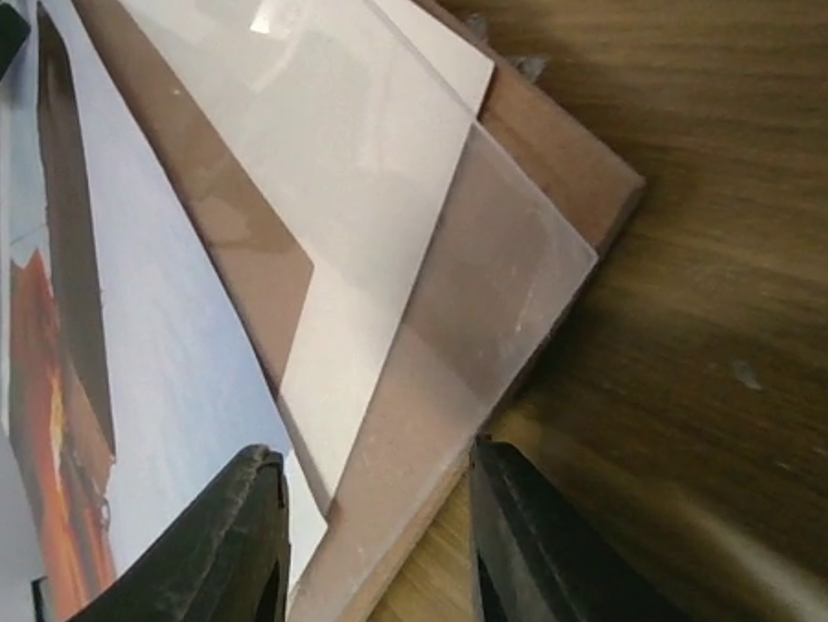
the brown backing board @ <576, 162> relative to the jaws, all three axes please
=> 0.023 metres to the right, 0.043 metres up and 0.007 metres forward.
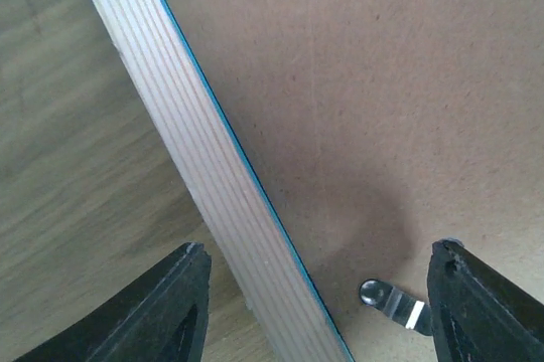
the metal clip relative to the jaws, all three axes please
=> 0.021 metres to the right, 0.023 metres down and 0.009 metres forward.
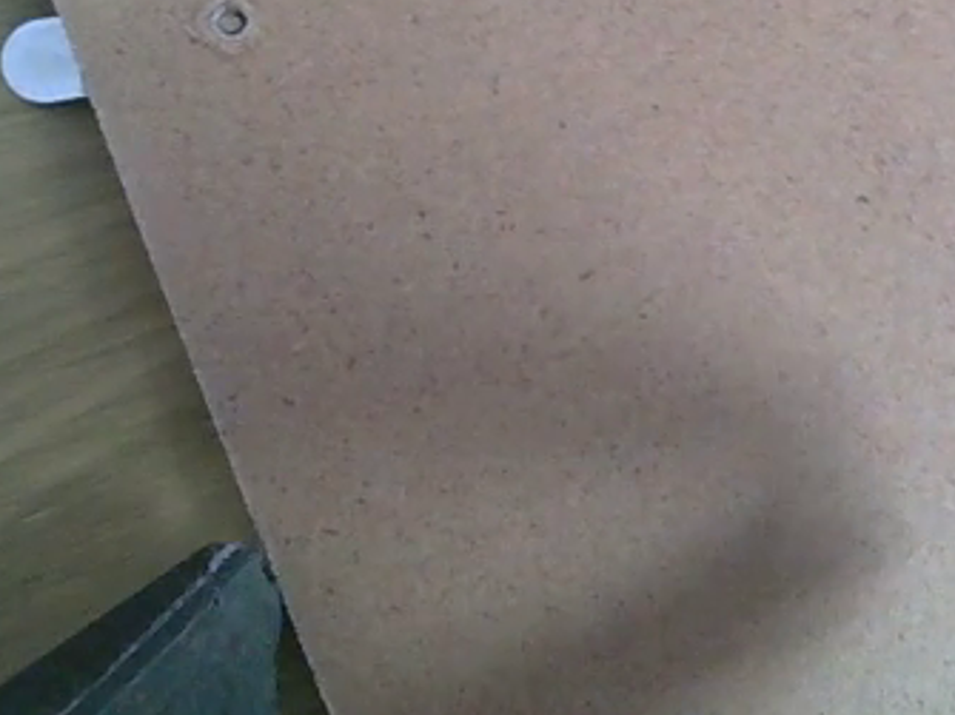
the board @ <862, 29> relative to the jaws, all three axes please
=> 0.027 metres to the right, 0.033 metres up and 0.060 metres forward.
